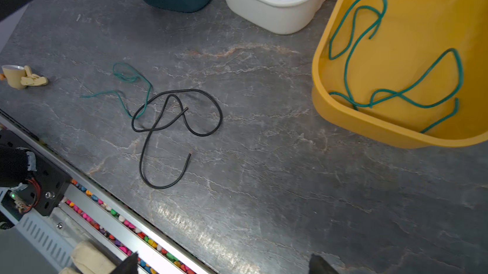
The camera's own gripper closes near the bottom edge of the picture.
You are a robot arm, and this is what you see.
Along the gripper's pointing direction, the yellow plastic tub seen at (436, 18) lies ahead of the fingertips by 0.223 m.
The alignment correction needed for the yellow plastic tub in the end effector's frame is 0.266 m to the right and 0.118 m up.
